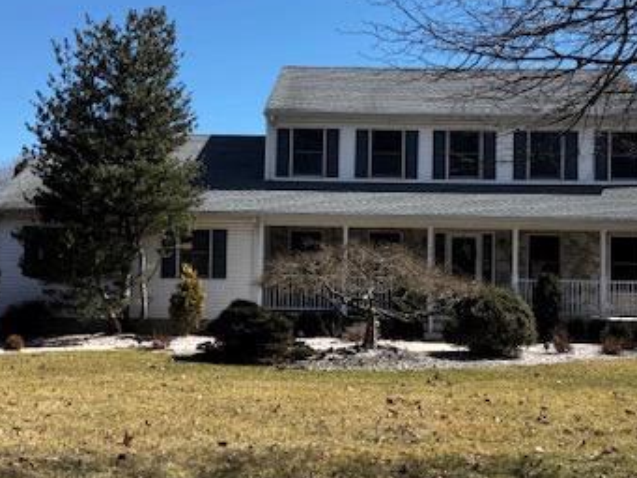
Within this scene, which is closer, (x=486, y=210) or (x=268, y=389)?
(x=268, y=389)

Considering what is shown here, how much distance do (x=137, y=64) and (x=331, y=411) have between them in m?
13.3

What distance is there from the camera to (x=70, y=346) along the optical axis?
712 inches

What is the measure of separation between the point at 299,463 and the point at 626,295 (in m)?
16.8

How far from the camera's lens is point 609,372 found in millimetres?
13581

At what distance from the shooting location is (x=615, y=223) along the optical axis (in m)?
20.9

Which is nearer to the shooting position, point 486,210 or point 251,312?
point 251,312

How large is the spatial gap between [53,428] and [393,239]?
15.7m

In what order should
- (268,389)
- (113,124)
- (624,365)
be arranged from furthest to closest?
(113,124) → (624,365) → (268,389)

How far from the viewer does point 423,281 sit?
1670 centimetres

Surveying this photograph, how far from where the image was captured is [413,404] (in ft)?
31.6

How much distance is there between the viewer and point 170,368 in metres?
13.3

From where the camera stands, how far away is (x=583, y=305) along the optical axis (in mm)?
21260

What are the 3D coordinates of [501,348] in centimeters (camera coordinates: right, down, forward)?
(332, 198, 1552)

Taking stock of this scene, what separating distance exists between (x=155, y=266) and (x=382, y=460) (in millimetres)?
15597

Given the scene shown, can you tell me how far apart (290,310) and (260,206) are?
2.72 meters

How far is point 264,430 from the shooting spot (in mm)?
7684

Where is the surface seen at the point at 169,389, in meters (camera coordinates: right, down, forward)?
(-1.83, 1.85, 10.66)

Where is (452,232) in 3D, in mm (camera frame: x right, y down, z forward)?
(3579, -172, 22837)

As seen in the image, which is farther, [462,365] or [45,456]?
[462,365]

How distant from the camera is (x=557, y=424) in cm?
824

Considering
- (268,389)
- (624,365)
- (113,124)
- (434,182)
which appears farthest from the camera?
(434,182)

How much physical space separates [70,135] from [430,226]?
8.72 m
